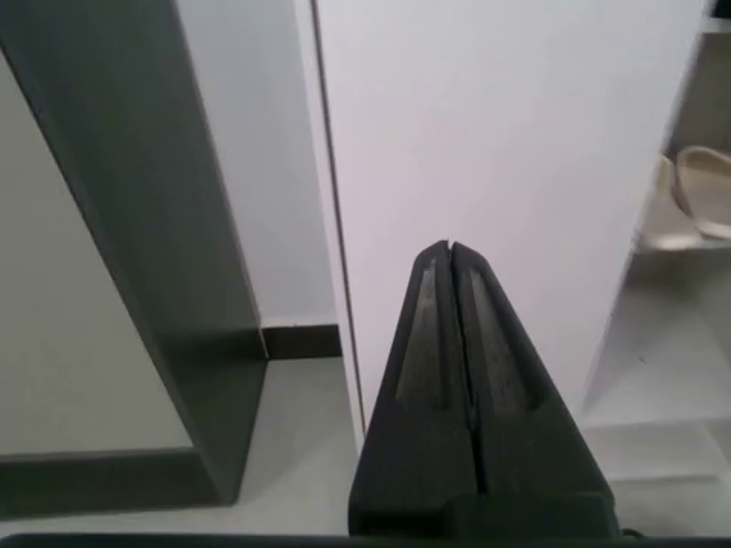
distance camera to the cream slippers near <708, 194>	52.7 cm
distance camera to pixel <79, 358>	49.8 cm
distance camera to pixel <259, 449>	76.1 cm
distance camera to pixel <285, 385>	84.0 cm
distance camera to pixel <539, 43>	31.6 cm
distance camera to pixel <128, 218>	45.0 cm
